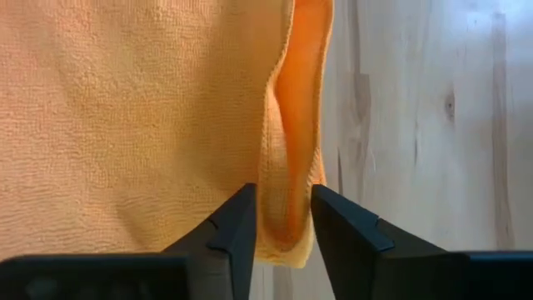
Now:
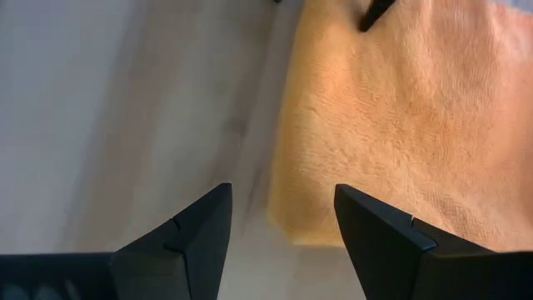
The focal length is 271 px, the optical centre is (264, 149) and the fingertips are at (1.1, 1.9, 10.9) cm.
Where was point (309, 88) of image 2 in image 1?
out of view
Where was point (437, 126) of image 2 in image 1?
[118, 121]
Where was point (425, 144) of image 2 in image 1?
[110, 144]
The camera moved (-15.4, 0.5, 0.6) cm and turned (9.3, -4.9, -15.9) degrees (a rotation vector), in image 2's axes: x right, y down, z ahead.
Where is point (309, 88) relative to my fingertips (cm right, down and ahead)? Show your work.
Match in image 1: out of view, so can't triangulate
Estimated depth ≈ 13.6 cm
Right of the camera = (x - centre x) × depth / focal length = (309 - 264) × 13.6 / 271 = 2.3 cm
Down from the camera = (y - centre y) × depth / focal length = (88 - 149) × 13.6 / 271 = -3.1 cm
From the fingertips = (right, down, depth) - fingertips = (2.3, -3.1, 13.6) - (1.1, 1.9, 10.9) = (1.2, -5.0, 2.7) cm
Would closing now pinch that exact spot? no
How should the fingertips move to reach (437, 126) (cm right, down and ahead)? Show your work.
Match in image 1: (118, 121)
Lens distortion: small
Without the rotation = (118, 121) rotated by (-9.3, 4.9, 15.9) degrees = (155, 131)
Disparity in x = 155 - 437 = -282 px
Pixels from centre = 155 - 264 = -109 px
Depth = (focal length × move right - pixels from centre × move ahead) / disparity = (271 × (-15.4) - (-109) × 0.6) / (-282) = (-4173.4 - (-65.4)) / (-282) = -4108 / (-282) = 14.6 cm
Right of the camera = (x - centre x) × depth / focal length = (437 - 264) × 14.6 / 271 = 9.3 cm
Down from the camera = (y - centre y) × depth / focal length = (126 - 149) × 14.6 / 271 = -1.2 cm
From the fingertips = (right, down, depth) - fingertips = (9.3, -1.2, 14.6) - (1.1, 1.9, 10.9) = (8.2, -3.1, 3.7) cm
Would closing now pinch that exact spot? no
